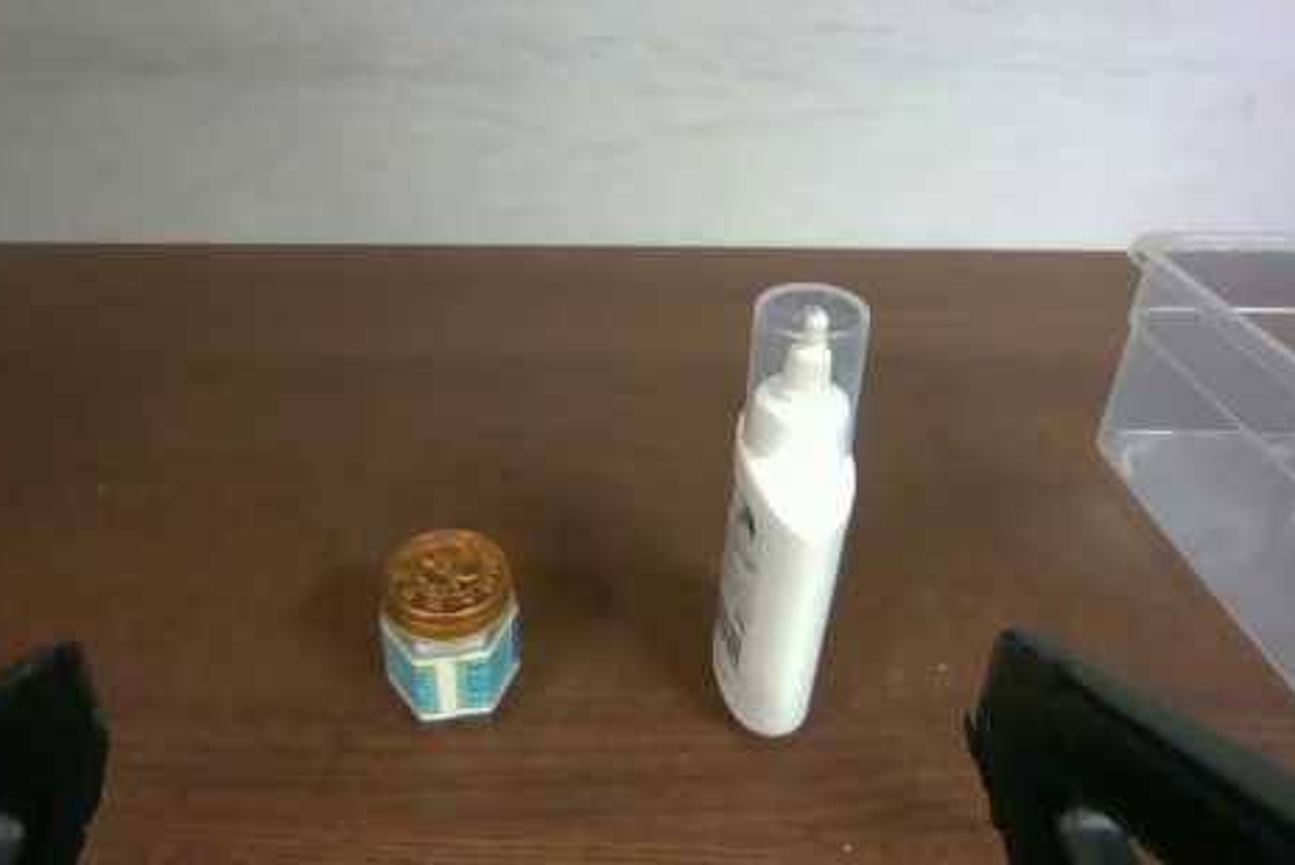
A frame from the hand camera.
Estimate depth: the gold lid at column 448, row 589.
27.5 cm.
So how far is the gold lid at column 448, row 589 from the container at column 1268, row 435?
28.5 cm.
In the real world, how wide is the gold lid at column 448, row 589?
3.8 cm.
